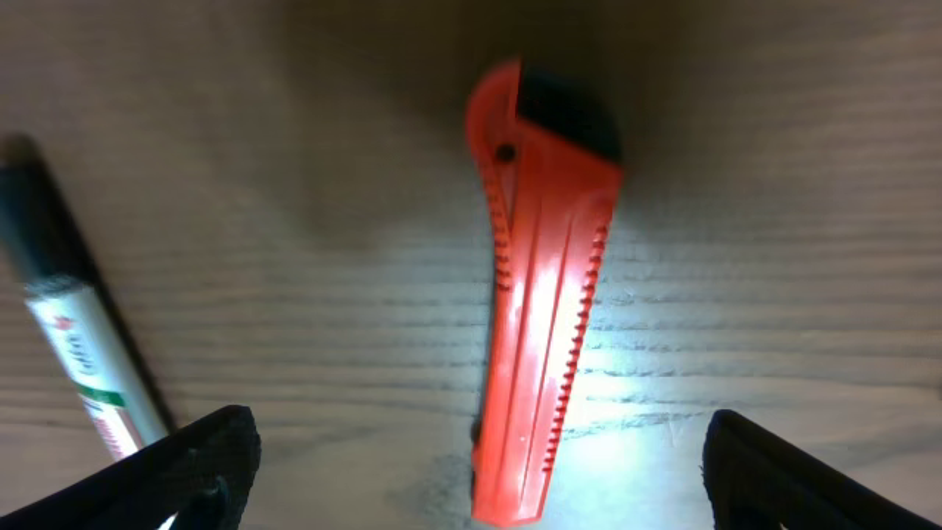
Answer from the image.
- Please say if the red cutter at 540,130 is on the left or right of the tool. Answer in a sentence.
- Measured against the claw, the red cutter at 540,130 lies right.
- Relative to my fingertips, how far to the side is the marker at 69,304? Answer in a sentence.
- Measured sideways from the fingers, the position of the marker at 69,304 is 11.6 centimetres to the left.
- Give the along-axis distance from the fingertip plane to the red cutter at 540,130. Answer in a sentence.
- Only counting the approach direction, the red cutter at 540,130 is forward of the fingertip plane by 4.1 centimetres.
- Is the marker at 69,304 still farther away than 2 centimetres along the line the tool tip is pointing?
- yes
